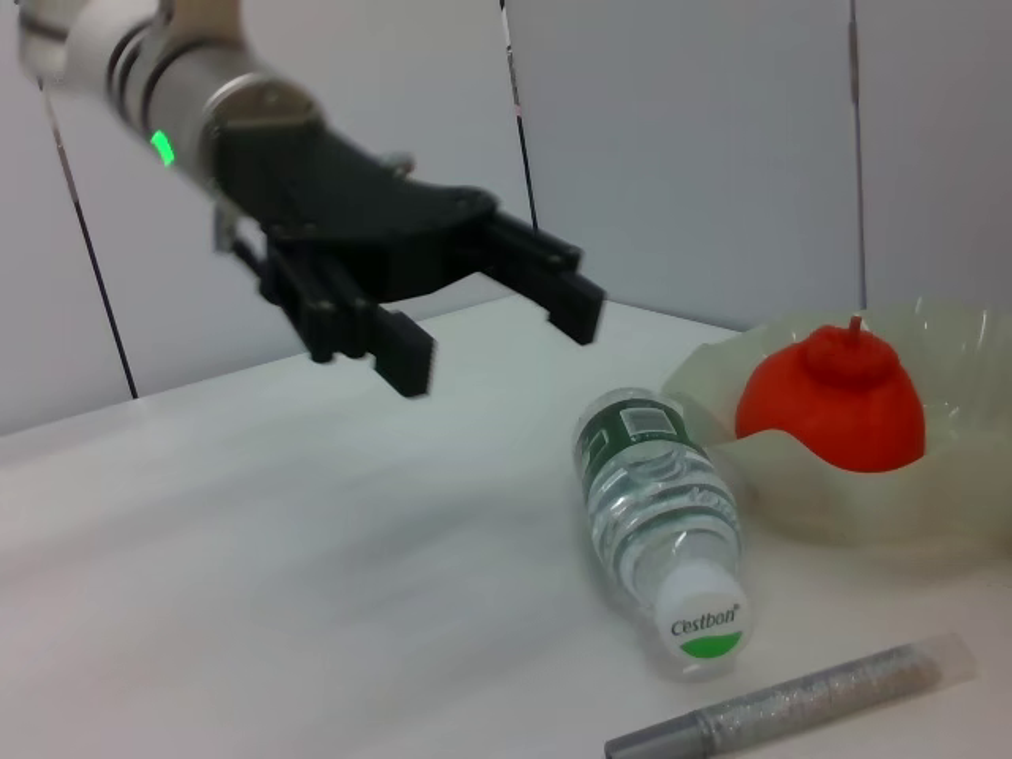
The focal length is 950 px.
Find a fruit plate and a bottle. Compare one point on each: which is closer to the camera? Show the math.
Fruit plate: at (954, 348), depth ≈ 51.9 cm
Bottle: at (666, 530), depth ≈ 36.0 cm
Depths: 36.0 < 51.9
Closer to the camera: bottle
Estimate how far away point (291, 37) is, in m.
0.825
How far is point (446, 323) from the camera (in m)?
0.905
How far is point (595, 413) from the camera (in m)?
0.456
